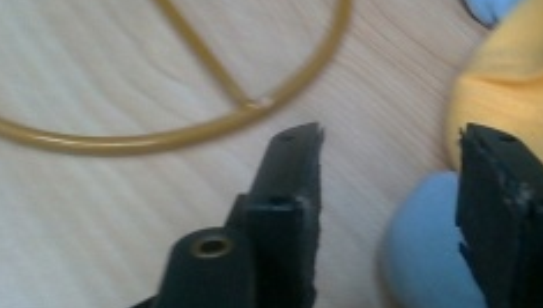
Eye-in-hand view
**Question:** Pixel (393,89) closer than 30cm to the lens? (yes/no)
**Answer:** Yes

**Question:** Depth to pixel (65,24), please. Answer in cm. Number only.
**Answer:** 18.7

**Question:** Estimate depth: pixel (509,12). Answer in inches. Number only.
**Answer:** 7.3

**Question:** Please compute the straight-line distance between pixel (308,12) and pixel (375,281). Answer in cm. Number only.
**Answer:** 10.6

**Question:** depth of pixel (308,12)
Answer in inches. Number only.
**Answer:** 7.6

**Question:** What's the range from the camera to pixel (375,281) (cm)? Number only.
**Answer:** 14.1

